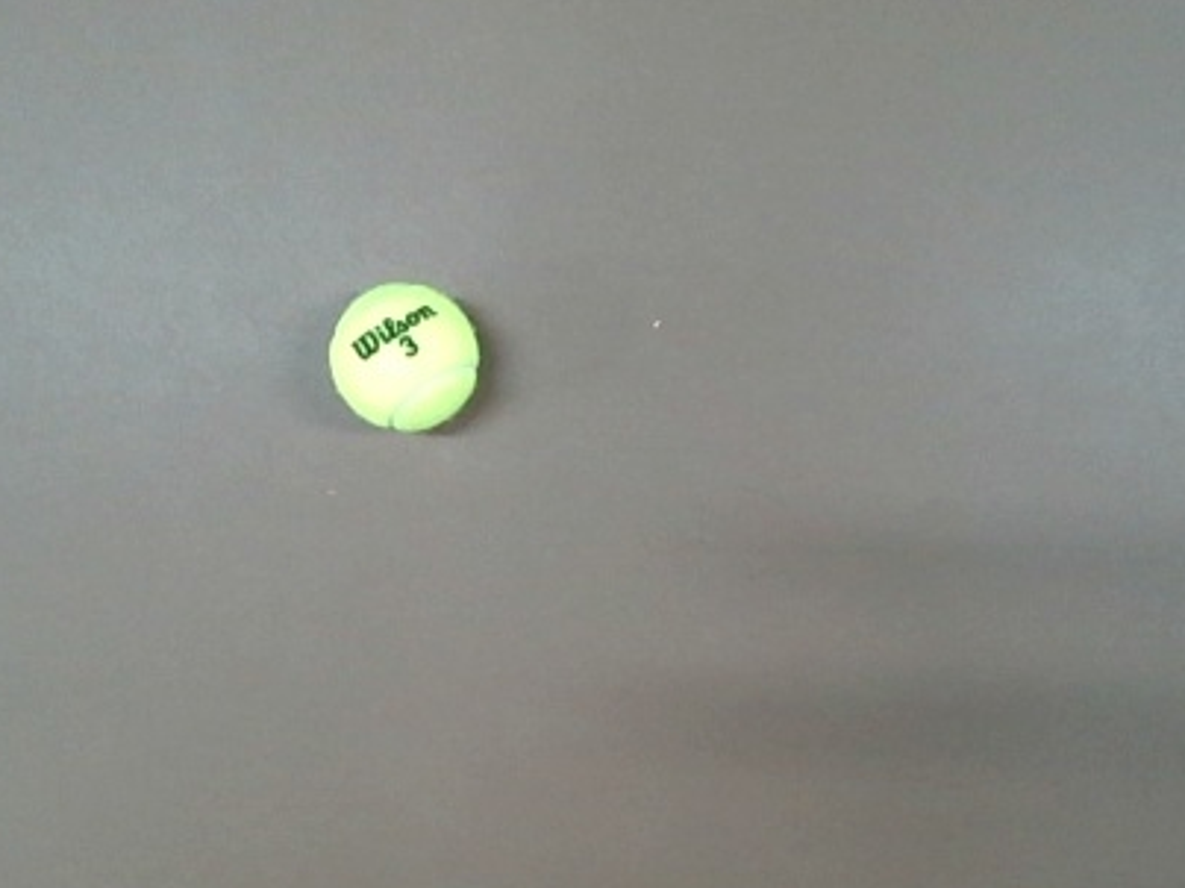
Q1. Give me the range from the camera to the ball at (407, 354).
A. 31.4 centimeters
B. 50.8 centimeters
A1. B

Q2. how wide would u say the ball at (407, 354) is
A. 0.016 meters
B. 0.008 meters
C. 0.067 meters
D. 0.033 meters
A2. C

